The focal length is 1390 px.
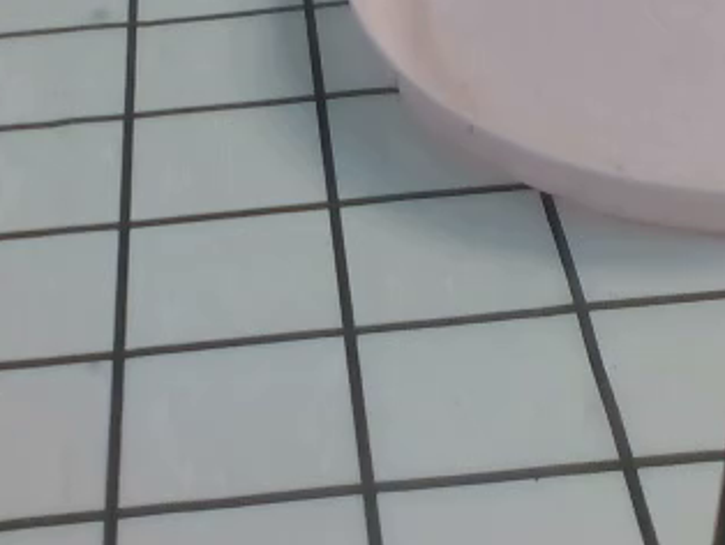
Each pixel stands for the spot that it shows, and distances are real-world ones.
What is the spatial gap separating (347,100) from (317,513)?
12.3cm

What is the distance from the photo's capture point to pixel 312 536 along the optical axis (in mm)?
257

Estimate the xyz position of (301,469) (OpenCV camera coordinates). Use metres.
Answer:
(-0.012, 0.038, 0.267)

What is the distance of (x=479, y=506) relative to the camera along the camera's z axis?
0.26 meters

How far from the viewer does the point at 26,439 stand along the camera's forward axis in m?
0.28

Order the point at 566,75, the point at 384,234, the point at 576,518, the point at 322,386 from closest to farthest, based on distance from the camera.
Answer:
the point at 576,518, the point at 322,386, the point at 384,234, the point at 566,75

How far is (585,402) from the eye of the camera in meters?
0.28

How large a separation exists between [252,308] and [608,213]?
82 millimetres

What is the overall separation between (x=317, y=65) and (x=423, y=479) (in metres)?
0.13

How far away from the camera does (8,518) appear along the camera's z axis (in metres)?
0.26

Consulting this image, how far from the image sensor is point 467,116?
315 mm

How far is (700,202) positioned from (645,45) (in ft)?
0.23

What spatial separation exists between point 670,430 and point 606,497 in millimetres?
20

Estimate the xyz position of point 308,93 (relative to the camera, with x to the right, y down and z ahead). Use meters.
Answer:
(-0.014, -0.045, 0.350)

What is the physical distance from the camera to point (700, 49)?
0.35 meters

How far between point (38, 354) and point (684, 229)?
142 millimetres

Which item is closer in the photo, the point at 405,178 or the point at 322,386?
the point at 322,386

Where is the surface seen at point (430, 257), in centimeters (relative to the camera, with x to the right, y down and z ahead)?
(1.5, -0.3, 30.6)

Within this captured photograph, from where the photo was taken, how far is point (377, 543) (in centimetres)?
25.5

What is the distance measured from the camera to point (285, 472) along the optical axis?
26.7 centimetres

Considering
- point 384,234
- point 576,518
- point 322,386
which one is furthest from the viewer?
point 384,234

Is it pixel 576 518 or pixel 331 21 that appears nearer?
pixel 576 518

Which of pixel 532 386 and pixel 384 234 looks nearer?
pixel 532 386
